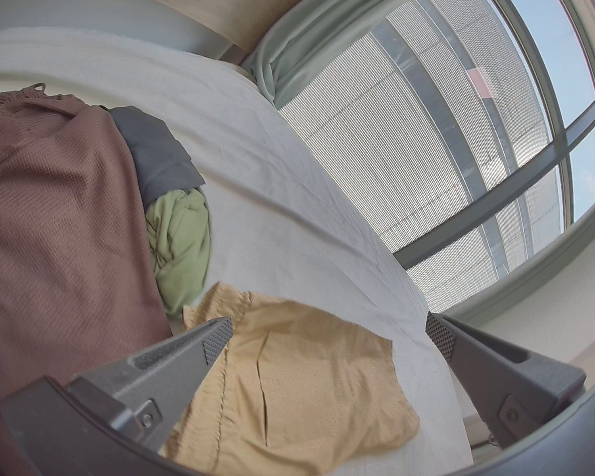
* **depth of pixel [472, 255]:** 124 cm
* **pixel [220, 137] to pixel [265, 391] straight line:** 44 cm
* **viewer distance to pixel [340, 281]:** 49 cm
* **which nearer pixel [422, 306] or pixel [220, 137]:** pixel [220, 137]
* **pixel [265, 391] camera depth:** 18 cm
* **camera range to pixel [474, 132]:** 87 cm
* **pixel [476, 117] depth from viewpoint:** 81 cm
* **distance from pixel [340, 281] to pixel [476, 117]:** 130 cm
